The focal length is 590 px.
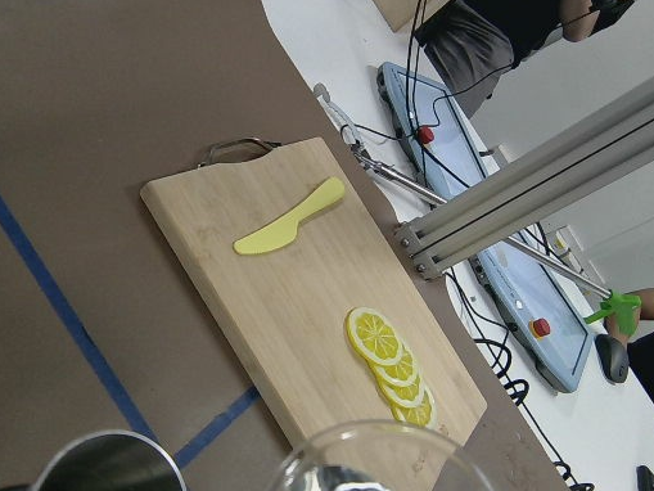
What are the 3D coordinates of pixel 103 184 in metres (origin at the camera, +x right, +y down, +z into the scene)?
(-0.160, -0.044, 0.427)

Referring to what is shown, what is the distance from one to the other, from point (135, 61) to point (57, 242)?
0.201m

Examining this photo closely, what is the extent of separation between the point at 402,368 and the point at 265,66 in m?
0.352

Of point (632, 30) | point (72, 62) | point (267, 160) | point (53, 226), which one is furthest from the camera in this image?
point (632, 30)

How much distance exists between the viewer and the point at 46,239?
1.236 ft

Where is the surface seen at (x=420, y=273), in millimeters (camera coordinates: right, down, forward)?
(103, 30, 652)

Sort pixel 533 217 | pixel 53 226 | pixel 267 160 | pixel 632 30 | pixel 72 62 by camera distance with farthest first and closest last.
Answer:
pixel 632 30
pixel 533 217
pixel 267 160
pixel 72 62
pixel 53 226

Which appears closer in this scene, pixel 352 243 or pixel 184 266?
pixel 184 266

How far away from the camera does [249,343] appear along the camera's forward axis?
42.9cm

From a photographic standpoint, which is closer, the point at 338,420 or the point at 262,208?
the point at 338,420

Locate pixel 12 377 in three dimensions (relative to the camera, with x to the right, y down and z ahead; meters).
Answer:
(-0.173, 0.073, 0.325)

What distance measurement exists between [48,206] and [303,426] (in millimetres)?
232

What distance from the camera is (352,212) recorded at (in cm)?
59.7

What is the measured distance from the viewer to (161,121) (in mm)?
496

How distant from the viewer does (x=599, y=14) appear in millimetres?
1427

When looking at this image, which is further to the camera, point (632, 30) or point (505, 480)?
point (632, 30)

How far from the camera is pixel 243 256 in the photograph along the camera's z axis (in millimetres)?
464

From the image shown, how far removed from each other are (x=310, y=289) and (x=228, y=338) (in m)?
0.093

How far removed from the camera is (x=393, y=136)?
1.016 metres

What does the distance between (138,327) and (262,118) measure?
27.9cm

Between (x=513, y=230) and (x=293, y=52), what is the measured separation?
1.605 ft

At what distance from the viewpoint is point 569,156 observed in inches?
21.23

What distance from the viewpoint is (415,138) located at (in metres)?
0.993
